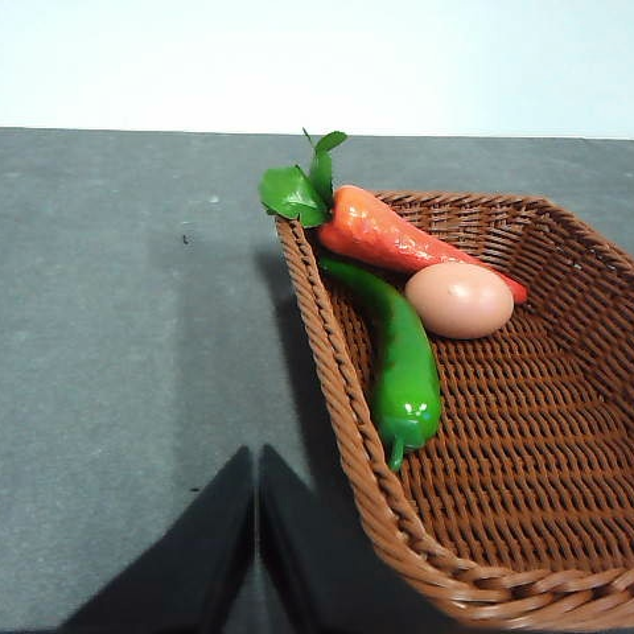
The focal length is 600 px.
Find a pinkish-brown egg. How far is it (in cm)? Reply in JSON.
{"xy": [460, 301], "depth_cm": 33.0}
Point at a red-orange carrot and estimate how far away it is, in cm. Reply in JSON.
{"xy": [407, 241], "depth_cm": 36.1}
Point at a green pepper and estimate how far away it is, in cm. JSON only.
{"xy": [400, 357], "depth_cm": 28.3}
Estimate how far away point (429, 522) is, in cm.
24.4
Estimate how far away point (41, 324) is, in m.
0.363
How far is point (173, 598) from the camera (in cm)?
7.1
